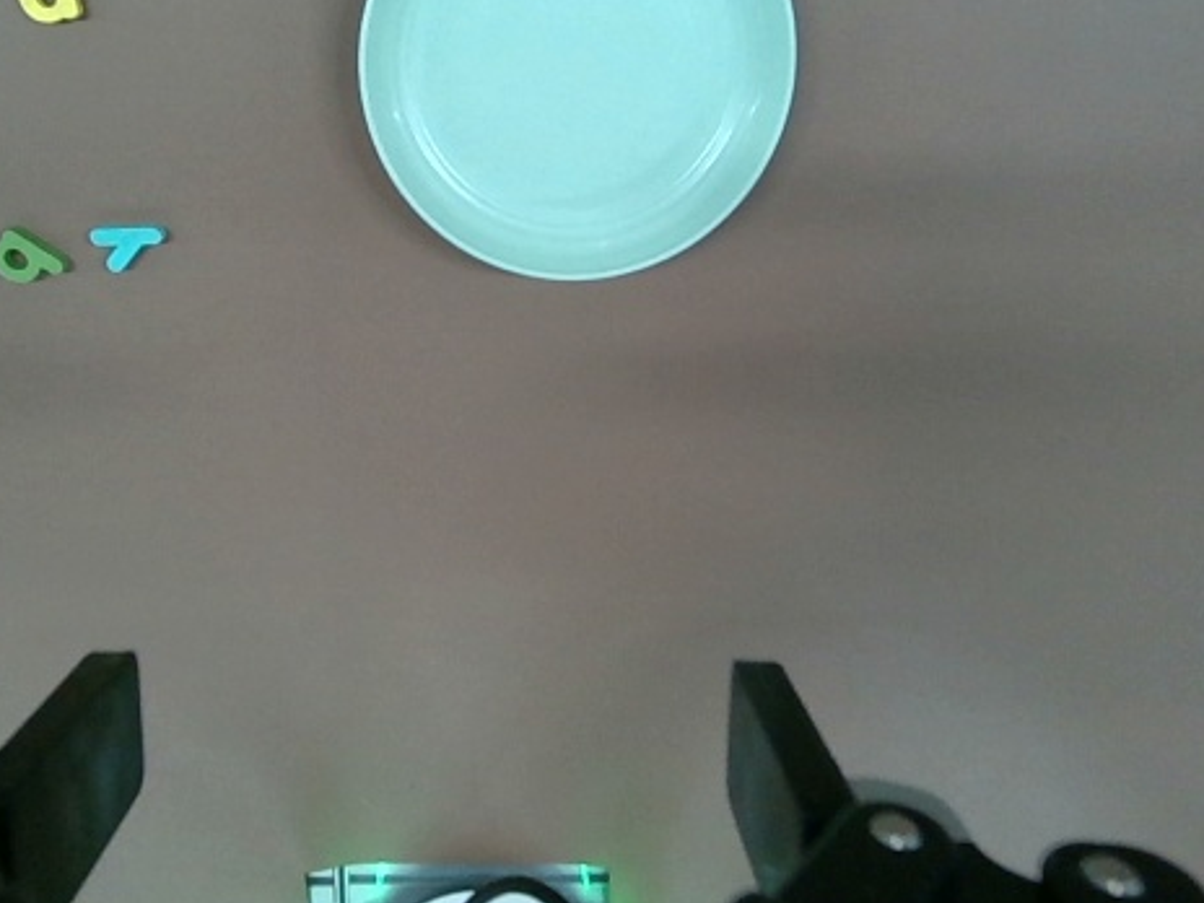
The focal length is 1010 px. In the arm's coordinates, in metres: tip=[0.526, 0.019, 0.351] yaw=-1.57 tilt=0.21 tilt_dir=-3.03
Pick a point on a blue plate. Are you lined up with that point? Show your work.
Blue plate: pixel (582, 37)
Going straight down, the gripper lands at: (463, 218)
Offset right in the picture: about 0.058 m
Offset up in the picture: about 0.083 m
Picture right, in the arm's axes = (cos(yaw), sin(yaw)) = (cos(-1.57), sin(-1.57)) = (0.001, -1.000)
Picture up, in the arm's axes = (-sin(yaw), cos(yaw)) = (1.000, 0.001)
Move = offset right * picture right + offset up * picture up = 0.058 * (0.001, -1.000) + 0.083 * (1.000, 0.001) = (0.083, -0.058) m
Goal = tip + move = (0.526, 0.019) + (0.083, -0.058) = (0.609, -0.039) m
Distance to move = sqrt(0.083^2 + (-0.058)^2) = 0.101 m
Lined up (within 0.02 m)? 0.101 >= 0.02, so no
